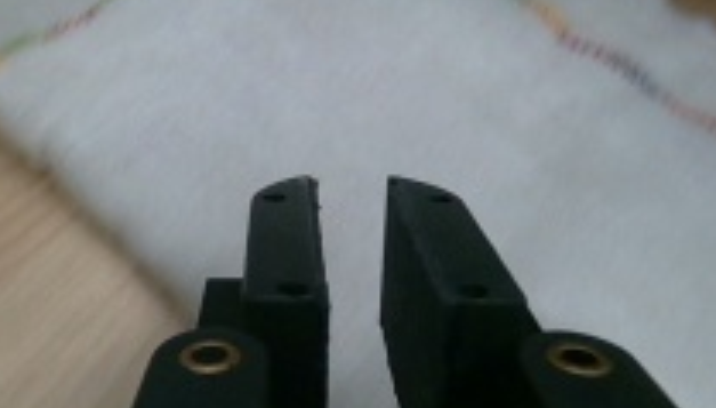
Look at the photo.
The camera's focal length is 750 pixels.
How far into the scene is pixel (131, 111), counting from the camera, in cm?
15.2 cm, roughly.
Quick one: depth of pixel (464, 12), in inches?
Somewhere near 7.0 in.
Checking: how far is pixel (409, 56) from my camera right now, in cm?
Roughly 17.0 cm.
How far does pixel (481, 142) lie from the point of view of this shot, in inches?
Approximately 6.4 in.
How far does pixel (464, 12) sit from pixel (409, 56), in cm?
roughly 2.0 cm
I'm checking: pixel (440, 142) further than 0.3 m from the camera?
no
